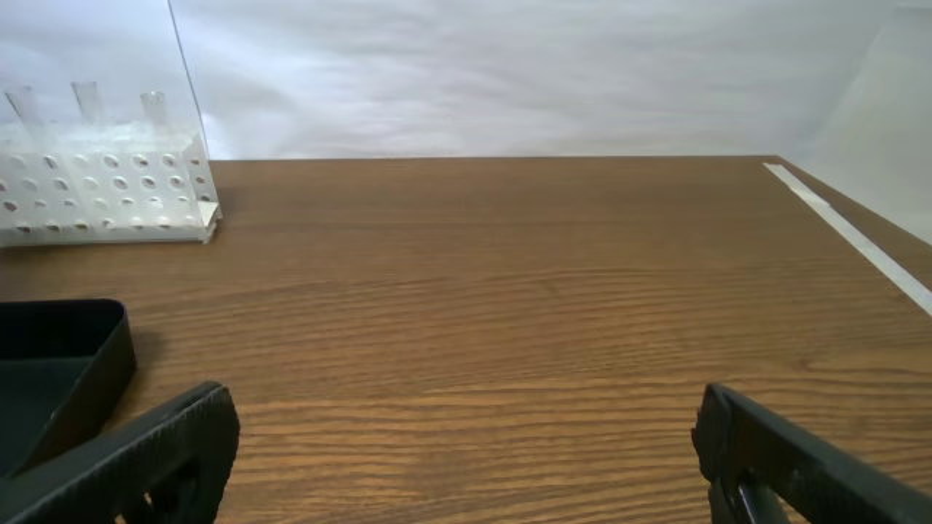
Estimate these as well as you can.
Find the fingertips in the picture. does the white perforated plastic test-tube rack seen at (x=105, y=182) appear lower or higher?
Higher.
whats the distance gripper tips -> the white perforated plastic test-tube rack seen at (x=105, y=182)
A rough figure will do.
Roughly 0.43 metres.
